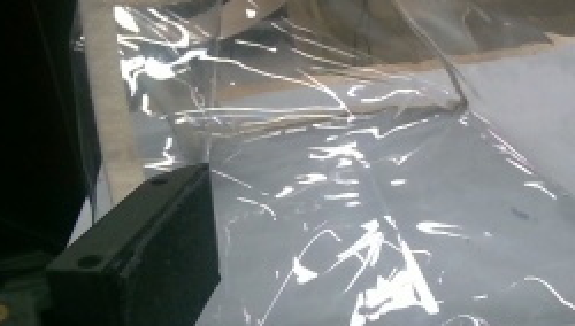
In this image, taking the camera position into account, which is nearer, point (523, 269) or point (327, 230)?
point (523, 269)

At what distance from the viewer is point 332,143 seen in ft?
1.13

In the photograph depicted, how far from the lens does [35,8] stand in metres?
1.19

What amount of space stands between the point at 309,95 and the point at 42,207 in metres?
1.17

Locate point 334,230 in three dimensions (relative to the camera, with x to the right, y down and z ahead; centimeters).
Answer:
(2.5, 3.5, 25.5)

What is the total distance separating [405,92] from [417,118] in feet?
0.18

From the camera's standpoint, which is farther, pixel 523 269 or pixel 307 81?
pixel 307 81

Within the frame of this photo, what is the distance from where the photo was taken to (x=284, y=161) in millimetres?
329

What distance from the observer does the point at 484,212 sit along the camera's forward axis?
0.25 m

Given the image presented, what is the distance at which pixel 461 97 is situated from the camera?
40.3 cm

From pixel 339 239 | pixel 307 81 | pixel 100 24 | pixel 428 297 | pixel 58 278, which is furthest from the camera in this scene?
pixel 307 81

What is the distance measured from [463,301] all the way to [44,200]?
4.437ft

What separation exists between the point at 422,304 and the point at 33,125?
128.0 cm

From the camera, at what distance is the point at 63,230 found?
140.6 cm

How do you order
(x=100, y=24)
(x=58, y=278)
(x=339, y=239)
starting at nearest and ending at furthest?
(x=58, y=278) → (x=100, y=24) → (x=339, y=239)

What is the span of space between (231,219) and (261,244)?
3.1 cm

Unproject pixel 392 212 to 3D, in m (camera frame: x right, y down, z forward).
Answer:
(0.056, 0.026, 0.262)

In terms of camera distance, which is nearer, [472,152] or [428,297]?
[428,297]

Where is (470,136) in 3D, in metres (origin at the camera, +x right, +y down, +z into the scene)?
(0.128, -0.019, 0.336)

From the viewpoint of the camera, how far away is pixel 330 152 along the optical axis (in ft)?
1.09

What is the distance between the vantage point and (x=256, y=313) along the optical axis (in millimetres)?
213

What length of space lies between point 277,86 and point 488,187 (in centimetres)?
20.6

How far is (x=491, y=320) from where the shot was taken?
0.621ft
